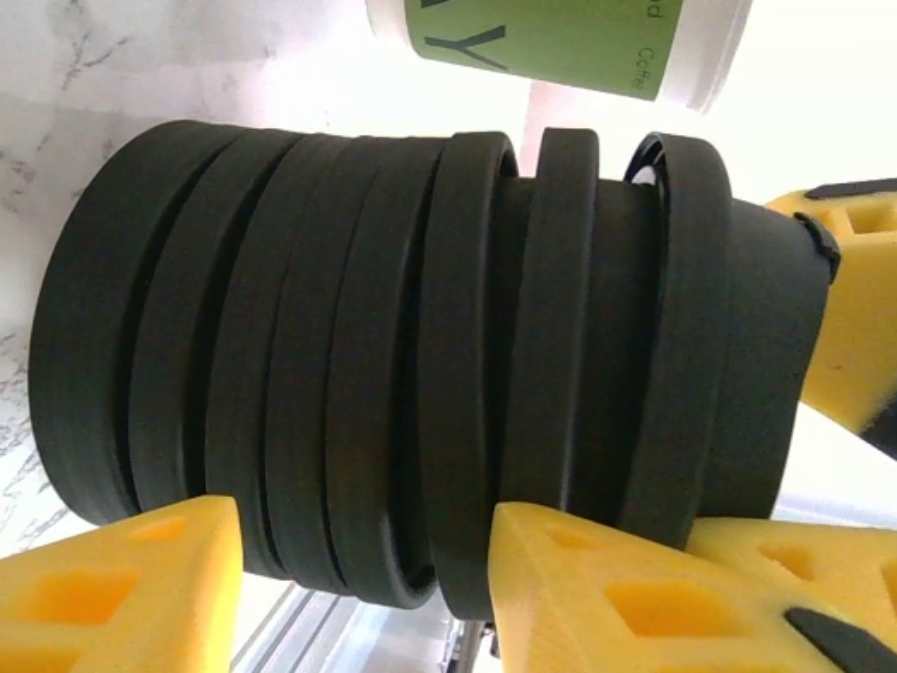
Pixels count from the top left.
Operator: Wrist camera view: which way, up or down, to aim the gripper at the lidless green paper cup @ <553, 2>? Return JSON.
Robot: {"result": "up"}
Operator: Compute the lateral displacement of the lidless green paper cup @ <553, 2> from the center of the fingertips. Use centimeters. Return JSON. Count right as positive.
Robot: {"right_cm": 5}
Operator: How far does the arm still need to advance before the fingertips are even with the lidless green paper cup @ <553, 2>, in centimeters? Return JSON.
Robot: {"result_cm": 14}
